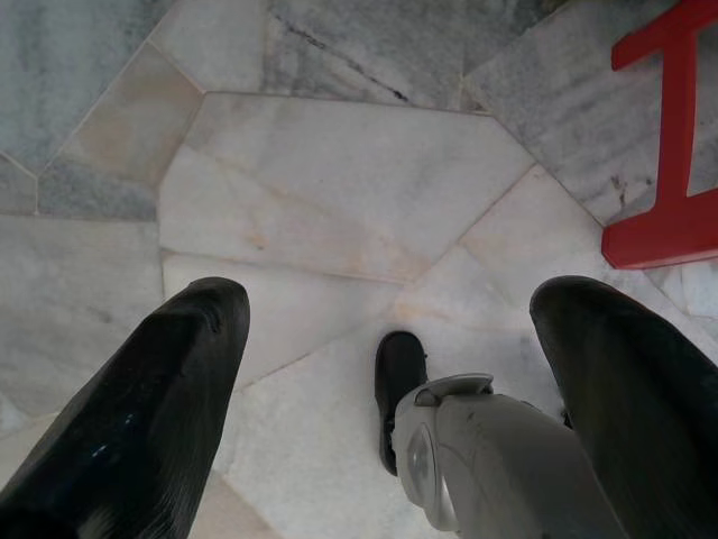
- How much distance separates the camera from pixel (189, 104)?
- Approx. 0.646 meters.
- Quick one: depth of pixel (448, 396)?
- Approx. 0.323 meters.
- Checking: how far is pixel (484, 191) from my camera right now?
- Approx. 0.647 meters.
